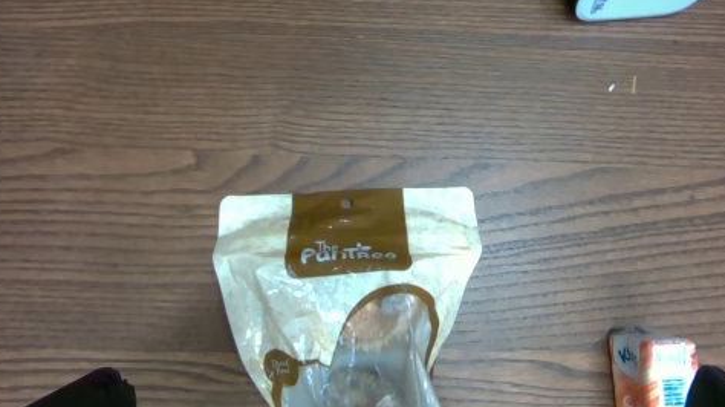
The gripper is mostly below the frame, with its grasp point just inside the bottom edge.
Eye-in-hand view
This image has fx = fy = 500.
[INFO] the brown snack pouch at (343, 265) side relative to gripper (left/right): left
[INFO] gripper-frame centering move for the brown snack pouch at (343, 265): 28 mm to the left, then 70 mm down
